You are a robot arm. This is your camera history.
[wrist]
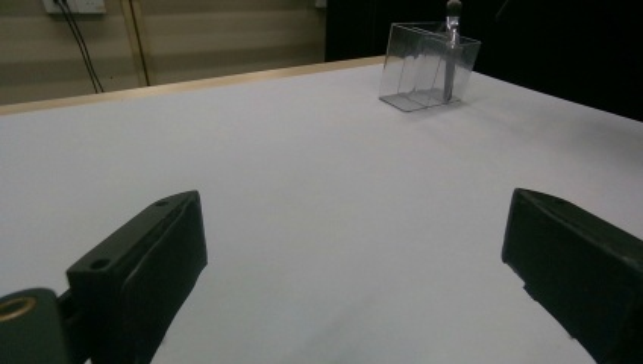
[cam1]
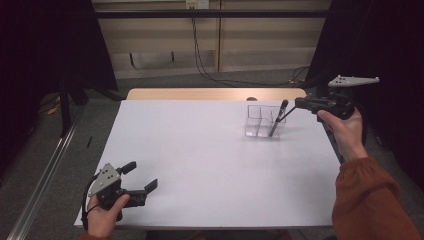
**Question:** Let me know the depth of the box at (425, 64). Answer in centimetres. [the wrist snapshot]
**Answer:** 40.7

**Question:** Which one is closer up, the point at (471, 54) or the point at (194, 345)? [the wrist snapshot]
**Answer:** point at (194, 345)

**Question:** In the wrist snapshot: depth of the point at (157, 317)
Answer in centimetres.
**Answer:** 6.7

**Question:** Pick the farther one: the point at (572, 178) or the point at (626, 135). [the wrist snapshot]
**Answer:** point at (626, 135)

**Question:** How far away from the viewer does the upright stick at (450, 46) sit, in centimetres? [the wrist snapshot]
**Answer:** 41.4

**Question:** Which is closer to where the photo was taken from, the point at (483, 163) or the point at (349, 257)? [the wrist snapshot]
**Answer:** point at (349, 257)

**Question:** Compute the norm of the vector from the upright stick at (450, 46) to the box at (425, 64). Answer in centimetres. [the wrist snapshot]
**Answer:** 4.4

